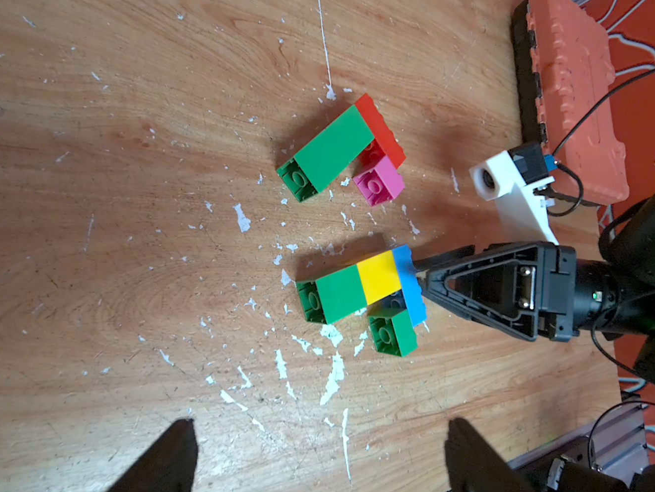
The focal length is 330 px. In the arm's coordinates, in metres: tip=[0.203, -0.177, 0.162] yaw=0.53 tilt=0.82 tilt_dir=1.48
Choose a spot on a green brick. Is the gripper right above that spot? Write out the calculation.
Green brick: at (391, 328)
Spot straight below the gripper: (200, 363)
Gap right in the image ~ 0.145 m
Gap up in the image ~ 0.017 m
Image right, in the arm's axes = (cos(yaw), sin(yaw)) = (cos(0.53), sin(0.53)) = (0.863, 0.506)
Image up, in the arm's axes = (-sin(yaw), cos(yaw)) = (-0.506, 0.863)
Move = gap right * image right + gap up * image up = 0.145 * (0.863, 0.506) + 0.017 * (-0.506, 0.863) = (0.117, 0.088) m
Target = tip + move = (0.203, -0.177) + (0.117, 0.088) = (0.320, -0.089) m
Length of the move = sqrt(0.117**2 + 0.088**2) = 0.146 m
Lined up (within 0.02 m)? 0.146 >= 0.02, so no
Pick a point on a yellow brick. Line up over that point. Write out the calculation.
Yellow brick: at (378, 268)
Spot straight below the gripper: (200, 363)
Gap right in the image ~ 0.122 m
Gap up in the image ~ 0.060 m
Image right, in the arm's axes = (cos(yaw), sin(yaw)) = (cos(0.53), sin(0.53)) = (0.863, 0.506)
Image up, in the arm's axes = (-sin(yaw), cos(yaw)) = (-0.506, 0.863)
Move = gap right * image right + gap up * image up = 0.122 * (0.863, 0.506) + 0.060 * (-0.506, 0.863) = (0.075, 0.114) m
Target = tip + move = (0.203, -0.177) + (0.075, 0.114) = (0.278, -0.063) m
Length of the move = sqrt(0.075**2 + 0.114**2) = 0.136 m
Already lined up (within 0.02 m)? 0.136 >= 0.02, so no
